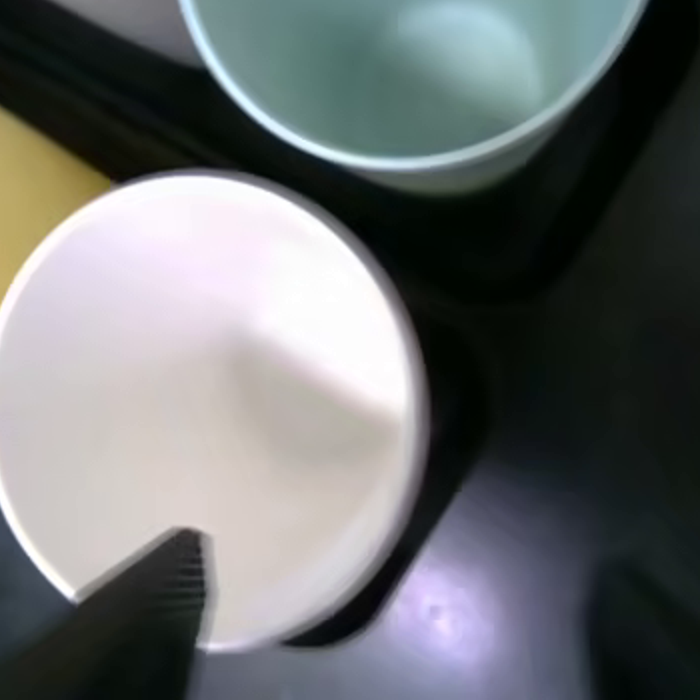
> The white cup at (121, 373): nearer than 90 mm to the end effector's fingertips? True or false?
True
> How far in front of the end effector tip, along its axis, is the black tray at (475, 249)? Reply in plain English.
100 mm in the pointing direction.
> How much should the claw move across and up or down to aim at the light green cup at (419, 79)? Reply in plain English.
Approximately 4 mm to the right and 57 mm up.
> Tell me whether the jaws would still fall short of the light green cup at (419, 79) once pushed 270 mm along their axis. True or false?
False
> Does the end effector have to travel left to line up with the black tray at (475, 249)? True or false?
False
